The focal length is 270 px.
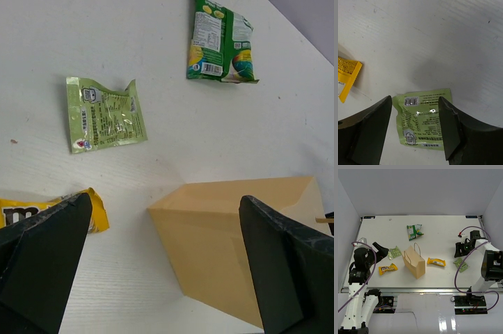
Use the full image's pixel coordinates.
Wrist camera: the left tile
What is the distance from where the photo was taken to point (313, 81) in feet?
2.298

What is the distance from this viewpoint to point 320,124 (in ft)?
2.277

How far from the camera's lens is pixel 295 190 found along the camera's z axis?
0.249 m

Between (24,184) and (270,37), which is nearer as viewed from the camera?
(24,184)

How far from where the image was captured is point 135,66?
0.403 metres

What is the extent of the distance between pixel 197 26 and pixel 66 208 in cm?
43.0

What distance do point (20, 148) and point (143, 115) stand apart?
6.70 inches

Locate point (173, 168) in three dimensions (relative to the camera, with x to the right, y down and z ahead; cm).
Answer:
(1.0, 0.3, 42.3)

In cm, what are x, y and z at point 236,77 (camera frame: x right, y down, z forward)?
(12.1, -15.5, 47.0)

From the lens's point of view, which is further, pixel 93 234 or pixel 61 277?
pixel 93 234

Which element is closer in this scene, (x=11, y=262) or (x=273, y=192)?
(x=11, y=262)

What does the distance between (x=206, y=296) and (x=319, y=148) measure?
514 mm

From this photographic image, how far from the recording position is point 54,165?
326 mm

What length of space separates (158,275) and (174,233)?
0.263 ft

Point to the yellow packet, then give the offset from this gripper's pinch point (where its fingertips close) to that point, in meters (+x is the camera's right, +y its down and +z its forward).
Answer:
[12,206], offset (-0.148, 0.021, 0.118)

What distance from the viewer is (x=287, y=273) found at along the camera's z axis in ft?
0.282

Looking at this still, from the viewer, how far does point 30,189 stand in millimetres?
310

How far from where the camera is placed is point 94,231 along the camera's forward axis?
335mm
